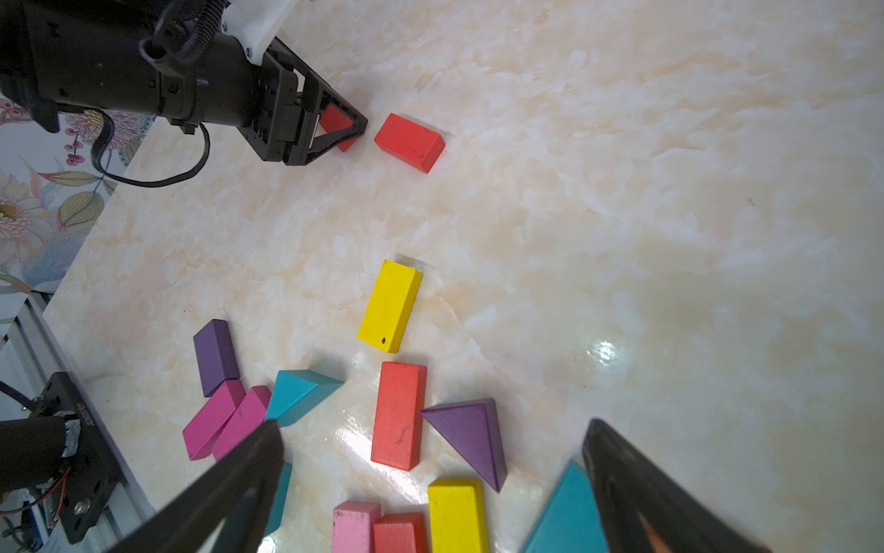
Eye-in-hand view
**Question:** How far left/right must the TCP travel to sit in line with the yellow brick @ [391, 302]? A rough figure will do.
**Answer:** The TCP must translate sideways to align with the yellow brick @ [391, 302], by 0.03 m left.

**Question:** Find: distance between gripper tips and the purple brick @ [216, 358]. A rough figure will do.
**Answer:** The Euclidean distance from the gripper fingertips to the purple brick @ [216, 358] is 0.27 m.

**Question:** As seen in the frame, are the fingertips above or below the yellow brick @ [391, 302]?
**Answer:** In the frame, the fingertips are below the yellow brick @ [391, 302].

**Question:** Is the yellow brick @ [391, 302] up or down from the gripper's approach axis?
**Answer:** To aim directly at the yellow brick @ [391, 302], the end effector must shift, in its own frame, down.

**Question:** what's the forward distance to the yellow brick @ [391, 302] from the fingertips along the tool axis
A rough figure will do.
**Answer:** In the pointing direction, the distance still to close between the jaws and the yellow brick @ [391, 302] is 0.13 m.

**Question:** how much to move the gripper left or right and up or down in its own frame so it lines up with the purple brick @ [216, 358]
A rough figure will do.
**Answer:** To line the gripper up with the purple brick @ [216, 358] in its own frame, it should move 0.20 m left and 0.11 m down.

